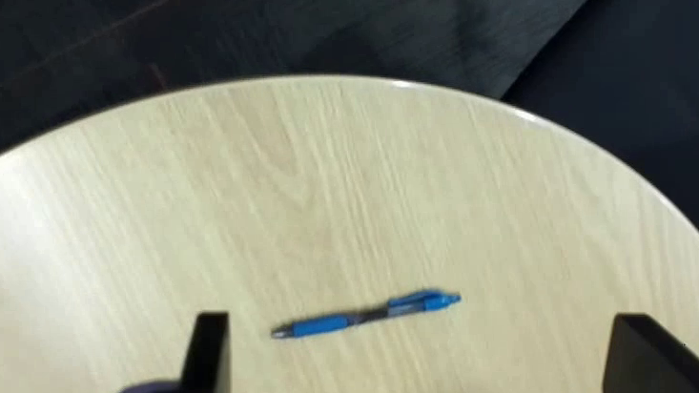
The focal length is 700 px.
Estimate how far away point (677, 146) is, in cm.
80.6
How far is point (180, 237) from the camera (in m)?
0.466
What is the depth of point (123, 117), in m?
0.433
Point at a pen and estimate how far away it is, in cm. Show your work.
Pixel: (366, 316)
Opposite edges: (271, 333), (457, 294)
Apparent span = √((457 − 271)² + (333 − 294)²) = 190 px
Real span ≈ 14.0 cm
Distance = focal length × real span ÷ apparent span = 700 × 14.0 ÷ 190 = 51.6 cm
